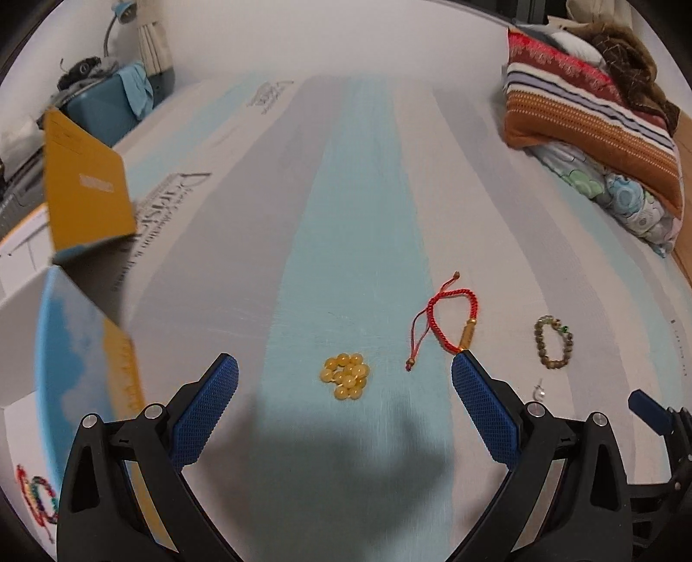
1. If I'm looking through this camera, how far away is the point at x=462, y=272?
0.266 m
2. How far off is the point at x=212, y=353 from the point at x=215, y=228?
0.162 m
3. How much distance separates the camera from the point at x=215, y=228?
0.288 m
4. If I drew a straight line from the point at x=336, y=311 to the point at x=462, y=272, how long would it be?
0.143 m
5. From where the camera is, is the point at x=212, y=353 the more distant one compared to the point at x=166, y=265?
No
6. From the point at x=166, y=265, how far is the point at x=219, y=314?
0.105 m
